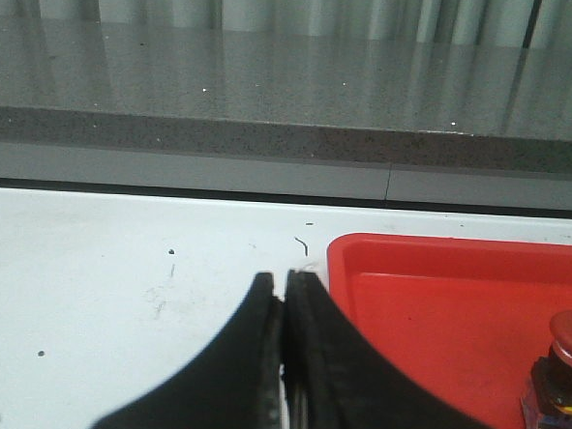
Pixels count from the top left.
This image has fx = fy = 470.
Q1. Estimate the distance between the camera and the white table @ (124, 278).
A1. around 0.413 m

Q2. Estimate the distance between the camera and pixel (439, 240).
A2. around 0.432 m

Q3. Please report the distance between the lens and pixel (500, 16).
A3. around 1.065 m

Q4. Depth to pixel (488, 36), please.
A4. around 1.097 m

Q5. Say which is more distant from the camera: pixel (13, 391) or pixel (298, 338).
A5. pixel (13, 391)

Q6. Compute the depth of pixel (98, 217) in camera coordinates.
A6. around 0.500 m

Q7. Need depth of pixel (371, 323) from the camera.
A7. around 0.380 m

